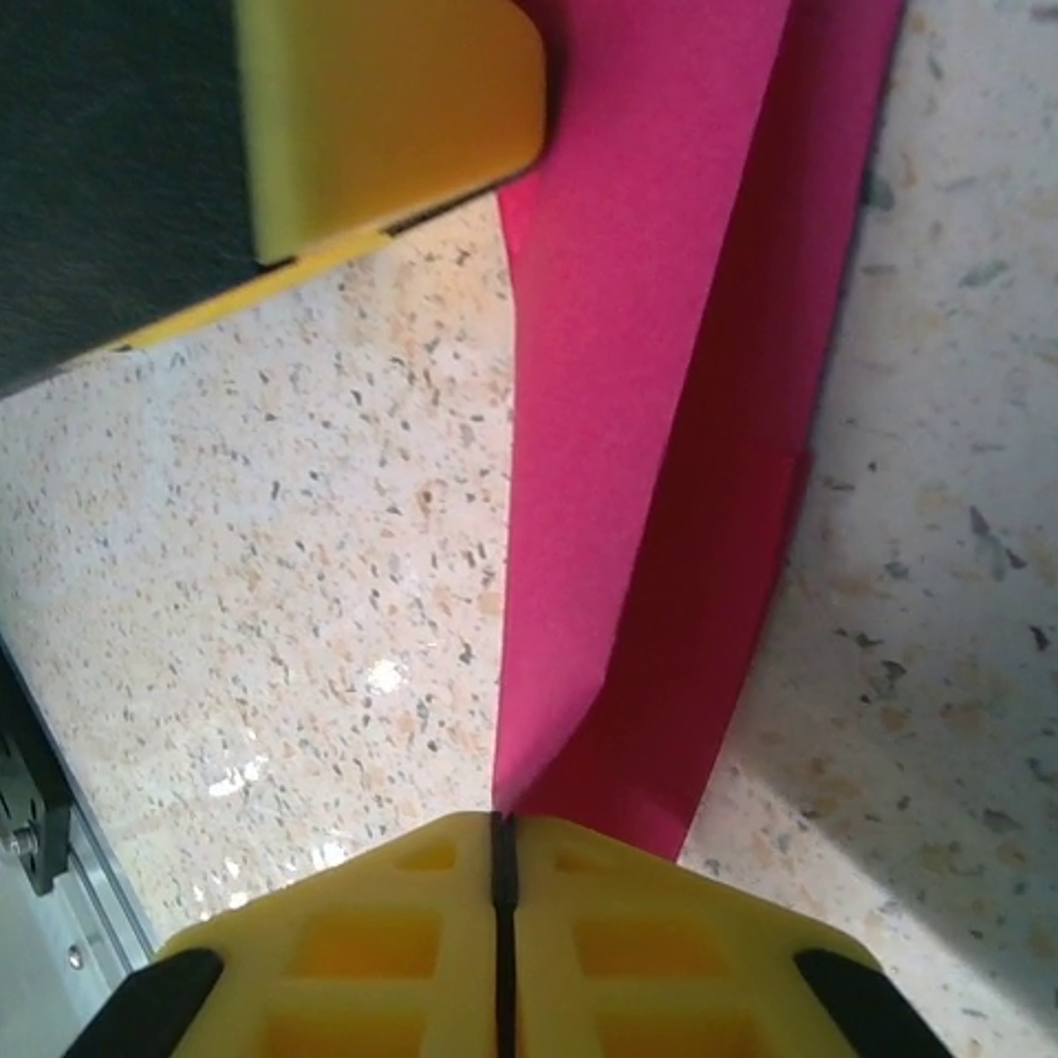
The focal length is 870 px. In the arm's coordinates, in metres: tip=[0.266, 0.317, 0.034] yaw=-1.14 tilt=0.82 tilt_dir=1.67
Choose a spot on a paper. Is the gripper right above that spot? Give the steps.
Paper: at (677, 232)
Where the gripper would land: (617, 794)
Gap right in the image ≈ 0.005 m
Gap up in the image ≈ 0.065 m
Image right, in the arm's axes = (cos(yaw), sin(yaw)) = (cos(-1.14), sin(-1.14)) = (0.418, -0.909)
Image up, in the arm's axes = (-sin(yaw), cos(yaw)) = (0.909, 0.418)
Move = gap right × image right + gap up × image up = 0.005 × (0.418, -0.909) + 0.065 × (0.909, 0.418) = (0.061, 0.023) m
New position = tip + move = (0.266, 0.317) + (0.061, 0.023) = (0.327, 0.340) m
Distance to move = √(0.061² + 0.023²) = 0.065 m
Lined up (within 0.02 m)? 0.065 ≥ 0.02, so no
